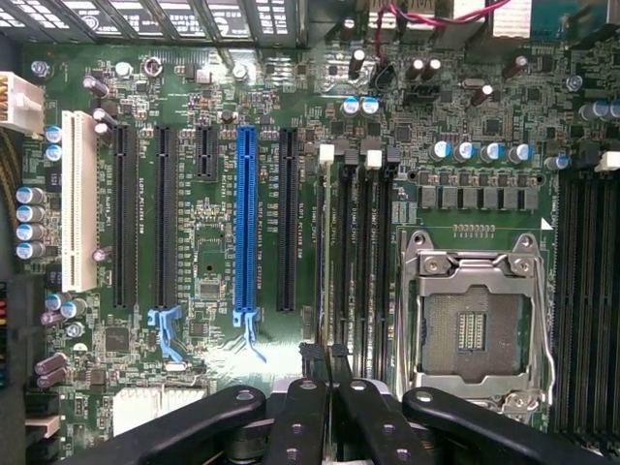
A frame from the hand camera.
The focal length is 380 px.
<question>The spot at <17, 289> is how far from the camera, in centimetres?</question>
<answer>17.5 cm.</answer>
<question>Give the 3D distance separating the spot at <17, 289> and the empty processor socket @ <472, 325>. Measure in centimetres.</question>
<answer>22.1 cm.</answer>
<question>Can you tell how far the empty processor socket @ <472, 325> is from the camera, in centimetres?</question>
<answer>19.5 cm.</answer>
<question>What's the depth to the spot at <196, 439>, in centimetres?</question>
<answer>8.3 cm.</answer>
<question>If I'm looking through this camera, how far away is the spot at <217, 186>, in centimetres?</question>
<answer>19.3 cm.</answer>
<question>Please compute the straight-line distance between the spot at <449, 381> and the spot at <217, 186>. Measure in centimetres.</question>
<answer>15.4 cm.</answer>
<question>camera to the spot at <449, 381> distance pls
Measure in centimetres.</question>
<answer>19.3 cm.</answer>
